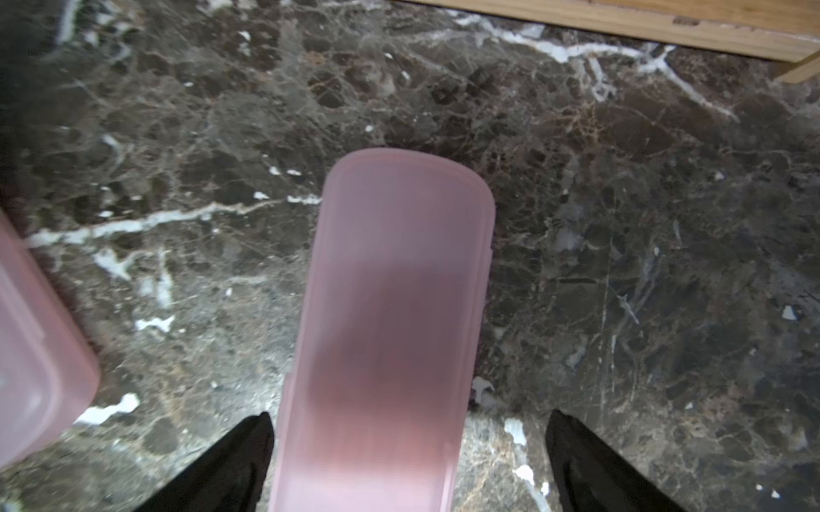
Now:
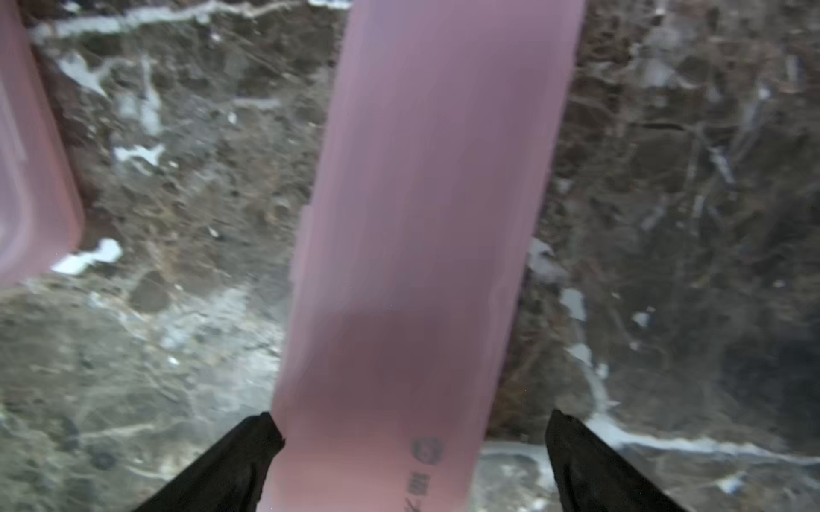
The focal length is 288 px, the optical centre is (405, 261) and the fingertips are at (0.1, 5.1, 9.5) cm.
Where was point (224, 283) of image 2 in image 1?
[223, 426]
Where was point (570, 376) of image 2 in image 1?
[518, 494]
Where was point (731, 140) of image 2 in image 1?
[635, 289]
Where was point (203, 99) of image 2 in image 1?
[206, 278]
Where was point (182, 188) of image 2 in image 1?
[188, 350]
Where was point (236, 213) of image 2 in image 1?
[232, 368]
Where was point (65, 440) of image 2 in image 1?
out of view
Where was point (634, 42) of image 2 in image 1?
[546, 217]
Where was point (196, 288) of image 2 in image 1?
[200, 431]
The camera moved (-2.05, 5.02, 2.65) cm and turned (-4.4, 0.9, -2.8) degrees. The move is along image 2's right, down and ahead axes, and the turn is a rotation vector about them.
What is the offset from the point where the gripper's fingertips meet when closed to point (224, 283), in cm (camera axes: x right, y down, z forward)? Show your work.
In image 1: (223, 426)
Lens distortion: small, but non-square pixels can throw off triangulation
Estimated depth ≈ 11.5 cm
Right of the camera = (x - centre x) * depth / focal length = (224 - 405) * 11.5 / 288 = -7.2 cm
Down from the camera = (y - centre y) * depth / focal length = (283 - 261) * 11.5 / 288 = 0.9 cm
Offset = (right, down, depth) - fingertips = (-7.2, 0.9, 11.5) - (0.1, 5.1, 9.5) = (-7.3, -4.2, 2.0) cm
Between the fingers? no
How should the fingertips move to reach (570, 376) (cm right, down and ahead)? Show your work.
In image 1: (518, 494)
Lens distortion: small, but non-square pixels can throw off triangulation
Estimated depth ≈ 11.6 cm
Right of the camera ≈ 6.7 cm
Down from the camera ≈ 4.3 cm
Offset = (right, down, depth) - fingertips = (6.7, 4.3, 11.6) - (0.1, 5.1, 9.5) = (6.6, -0.8, 2.1) cm
Between the fingers? no
